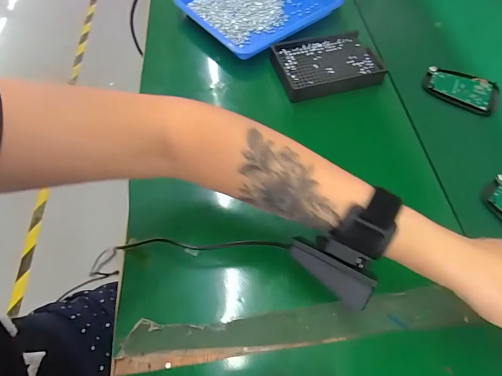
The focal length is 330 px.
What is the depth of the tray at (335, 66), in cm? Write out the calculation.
Edges: (277, 75), (375, 54)
Physical size ≈ 13.8 cm
Size in the image = √((375 − 277)² + (75 − 54)²) = 100 px
Distance = focal length × physical size / size in the image = 330 × 13.8 / 100 = 45.5 cm
